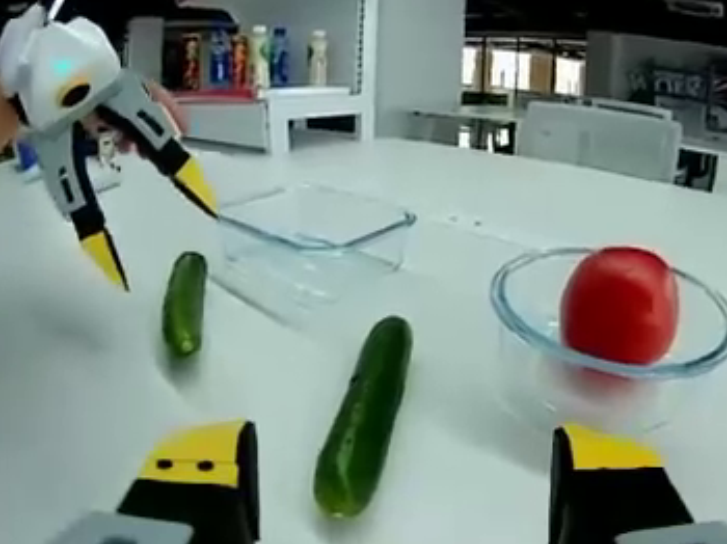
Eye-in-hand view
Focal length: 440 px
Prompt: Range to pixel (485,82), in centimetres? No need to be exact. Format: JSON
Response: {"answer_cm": 540}

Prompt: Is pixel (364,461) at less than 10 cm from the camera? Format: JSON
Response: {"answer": false}

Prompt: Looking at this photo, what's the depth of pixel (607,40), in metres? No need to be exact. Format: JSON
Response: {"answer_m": 4.47}

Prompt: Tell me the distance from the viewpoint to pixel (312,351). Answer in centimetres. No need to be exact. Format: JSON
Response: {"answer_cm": 32}

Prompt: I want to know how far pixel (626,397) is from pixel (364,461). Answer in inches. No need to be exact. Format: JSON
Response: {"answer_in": 7}

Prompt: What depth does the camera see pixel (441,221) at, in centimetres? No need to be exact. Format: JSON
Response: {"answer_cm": 59}

